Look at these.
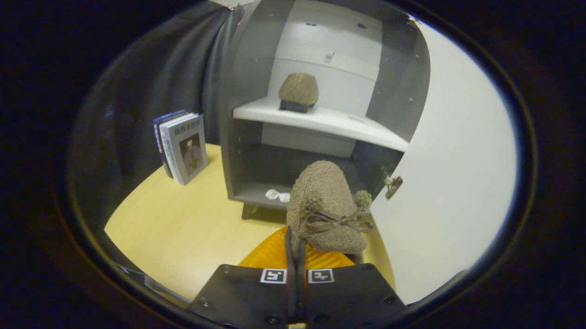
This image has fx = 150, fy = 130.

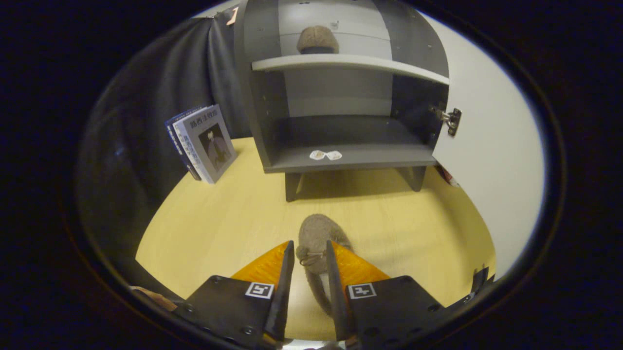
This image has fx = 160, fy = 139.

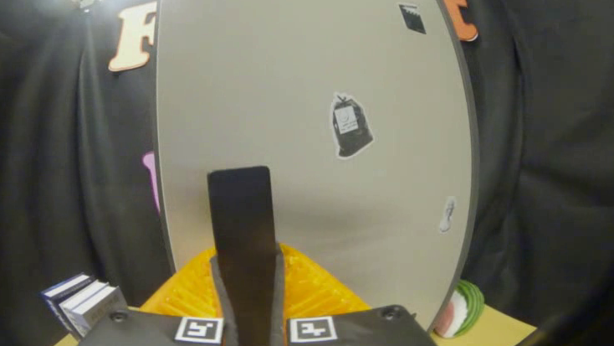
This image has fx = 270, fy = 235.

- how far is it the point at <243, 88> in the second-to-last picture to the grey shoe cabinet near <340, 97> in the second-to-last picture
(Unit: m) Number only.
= 0.366
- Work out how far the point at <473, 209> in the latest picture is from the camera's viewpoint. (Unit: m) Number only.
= 0.335
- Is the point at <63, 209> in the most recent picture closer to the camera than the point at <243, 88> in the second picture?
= no
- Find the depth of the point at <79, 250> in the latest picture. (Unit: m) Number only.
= 0.712
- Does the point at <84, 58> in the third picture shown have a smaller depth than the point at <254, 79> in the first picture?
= no
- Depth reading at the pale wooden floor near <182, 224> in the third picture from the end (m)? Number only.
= 0.317
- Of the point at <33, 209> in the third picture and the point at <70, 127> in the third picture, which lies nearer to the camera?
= point at <33, 209> in the third picture
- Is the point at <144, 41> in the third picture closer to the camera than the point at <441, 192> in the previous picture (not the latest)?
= no
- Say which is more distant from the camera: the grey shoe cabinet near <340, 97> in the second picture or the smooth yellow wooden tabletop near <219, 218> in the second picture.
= grey shoe cabinet
